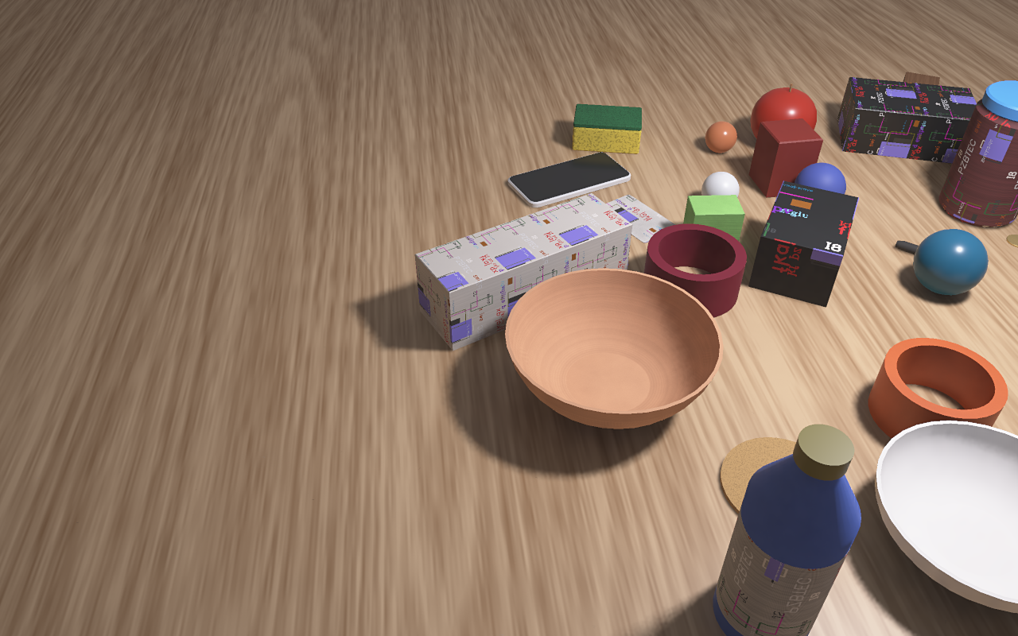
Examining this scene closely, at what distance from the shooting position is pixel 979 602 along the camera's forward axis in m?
0.54

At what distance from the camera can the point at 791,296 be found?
0.82m

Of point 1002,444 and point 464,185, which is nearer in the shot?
point 1002,444

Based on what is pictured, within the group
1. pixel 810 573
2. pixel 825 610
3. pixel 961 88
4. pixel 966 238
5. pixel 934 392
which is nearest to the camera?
pixel 810 573

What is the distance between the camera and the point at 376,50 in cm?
130.4

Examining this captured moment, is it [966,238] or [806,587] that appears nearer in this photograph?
[806,587]

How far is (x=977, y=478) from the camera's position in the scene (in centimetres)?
63.9

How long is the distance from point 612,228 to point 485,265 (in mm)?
138

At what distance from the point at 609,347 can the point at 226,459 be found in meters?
0.35

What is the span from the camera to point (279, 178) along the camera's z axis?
3.295 feet

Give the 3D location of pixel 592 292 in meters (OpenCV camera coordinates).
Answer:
(0.080, -0.024, 0.768)

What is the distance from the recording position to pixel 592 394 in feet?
2.36

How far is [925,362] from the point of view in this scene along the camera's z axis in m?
0.72

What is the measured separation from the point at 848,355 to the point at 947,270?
0.456 feet

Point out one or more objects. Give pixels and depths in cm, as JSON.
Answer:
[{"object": "plug", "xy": [907, 246], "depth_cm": 88.1}, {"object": "box", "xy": [803, 243], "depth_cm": 78.8}]

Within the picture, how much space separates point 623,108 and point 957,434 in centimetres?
59.5

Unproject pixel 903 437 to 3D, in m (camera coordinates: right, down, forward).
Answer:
(0.306, 0.093, 0.628)

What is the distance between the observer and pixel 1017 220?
3.065 ft
